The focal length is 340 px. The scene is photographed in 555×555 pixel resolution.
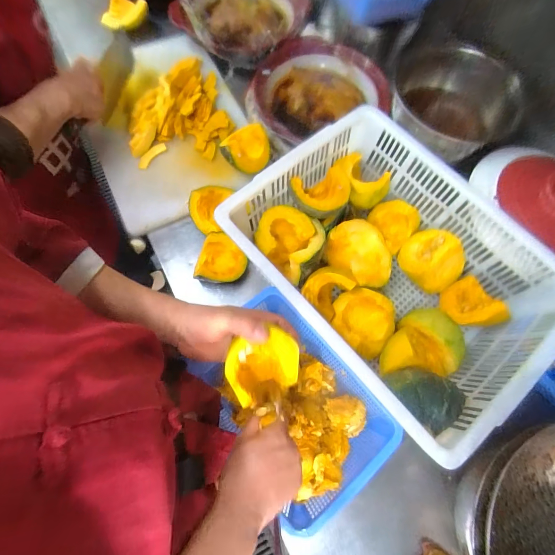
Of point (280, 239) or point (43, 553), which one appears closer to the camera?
point (43, 553)

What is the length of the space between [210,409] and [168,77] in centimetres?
72.0

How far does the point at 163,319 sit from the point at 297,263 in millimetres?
237

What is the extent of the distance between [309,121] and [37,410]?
0.72 m

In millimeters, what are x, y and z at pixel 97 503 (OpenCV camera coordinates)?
(-114, 144, 215)

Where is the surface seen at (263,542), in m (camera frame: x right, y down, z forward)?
(-0.048, 0.909, 1.157)

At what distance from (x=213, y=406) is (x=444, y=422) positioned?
31.2 centimetres

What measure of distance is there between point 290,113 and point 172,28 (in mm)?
438

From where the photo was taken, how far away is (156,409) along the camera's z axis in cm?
27.7

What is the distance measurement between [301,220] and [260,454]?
0.36 m

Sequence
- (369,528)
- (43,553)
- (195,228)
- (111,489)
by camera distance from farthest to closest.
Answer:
(195,228)
(369,528)
(111,489)
(43,553)

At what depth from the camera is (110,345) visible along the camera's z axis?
26.1cm

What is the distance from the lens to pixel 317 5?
84.7 centimetres

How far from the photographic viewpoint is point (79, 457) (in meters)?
0.22

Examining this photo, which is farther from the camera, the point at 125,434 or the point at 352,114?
the point at 352,114

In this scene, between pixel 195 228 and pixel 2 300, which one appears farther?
pixel 195 228

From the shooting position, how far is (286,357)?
38.8 centimetres

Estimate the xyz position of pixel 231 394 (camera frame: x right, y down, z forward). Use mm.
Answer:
(-78, 199, 573)

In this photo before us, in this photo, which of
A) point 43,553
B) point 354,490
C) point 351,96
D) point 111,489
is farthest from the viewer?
point 351,96

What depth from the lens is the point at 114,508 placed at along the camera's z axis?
8.78 inches

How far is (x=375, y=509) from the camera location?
1.816 feet

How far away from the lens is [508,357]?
1.730ft

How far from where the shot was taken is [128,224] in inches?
26.93
